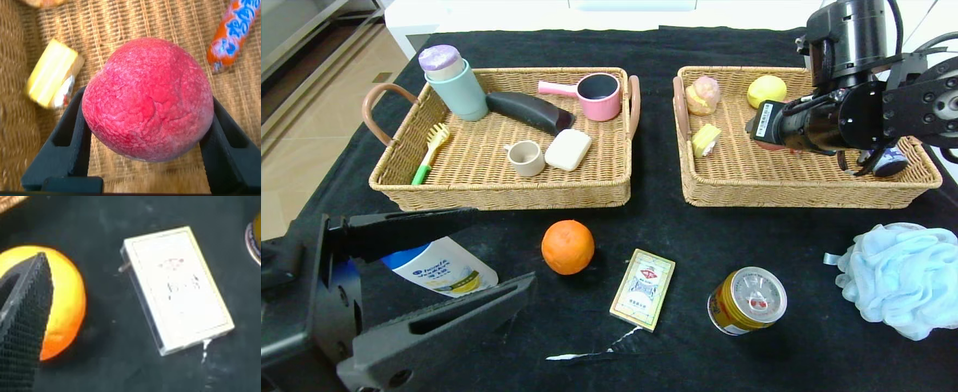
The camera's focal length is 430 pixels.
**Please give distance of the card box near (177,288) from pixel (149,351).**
About 5.4 centimetres.

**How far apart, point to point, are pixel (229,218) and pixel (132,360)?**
About 17.3 centimetres.

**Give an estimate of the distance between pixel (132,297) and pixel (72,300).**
About 8.4 centimetres.

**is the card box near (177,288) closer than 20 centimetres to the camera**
No.

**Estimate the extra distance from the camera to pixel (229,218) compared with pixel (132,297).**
About 5.5 centimetres.

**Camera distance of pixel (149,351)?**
About 33.6 centimetres.

